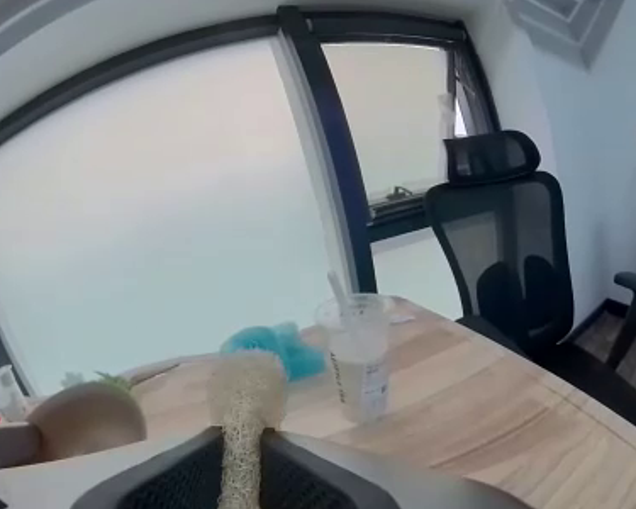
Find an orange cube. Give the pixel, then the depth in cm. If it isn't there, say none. none
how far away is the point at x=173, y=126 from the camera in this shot 77.2 cm
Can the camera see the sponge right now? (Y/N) Y
